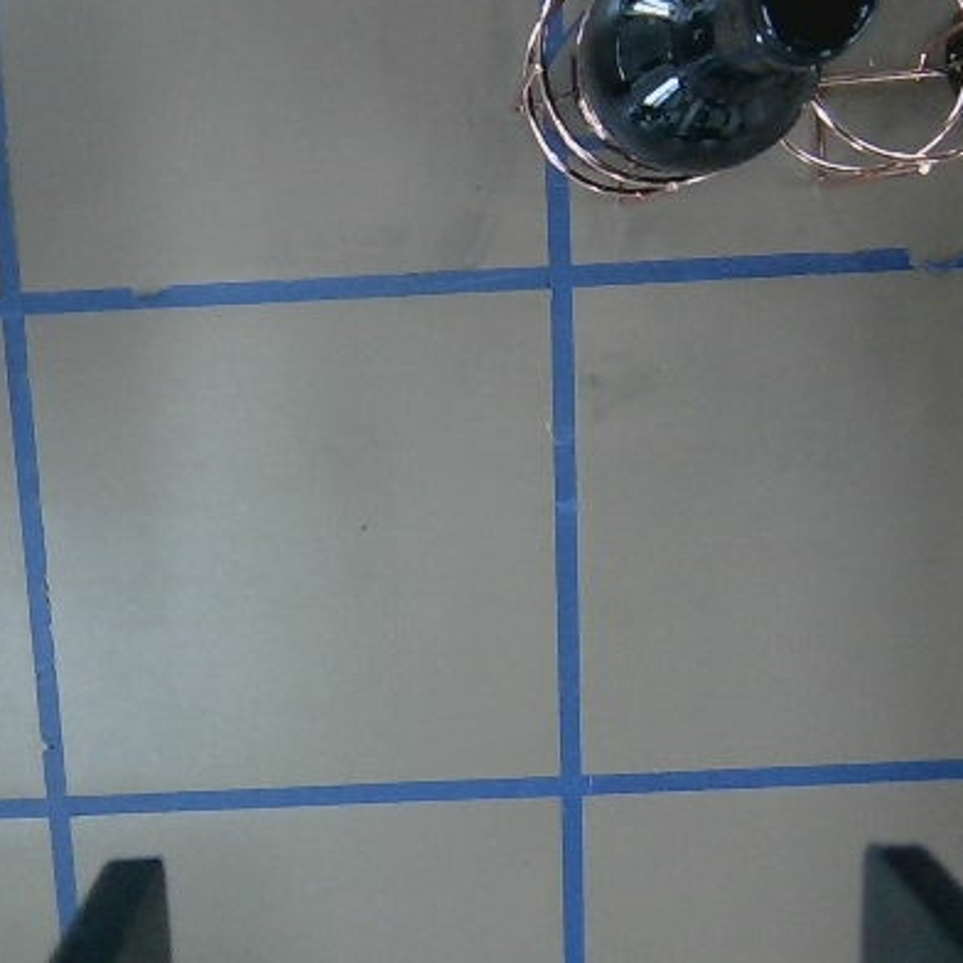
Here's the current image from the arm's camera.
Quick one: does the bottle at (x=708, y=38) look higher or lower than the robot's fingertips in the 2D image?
higher
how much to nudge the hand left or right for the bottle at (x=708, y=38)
right 60mm
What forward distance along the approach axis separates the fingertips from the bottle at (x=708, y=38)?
around 143mm
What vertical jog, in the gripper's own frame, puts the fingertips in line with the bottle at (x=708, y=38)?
up 153mm
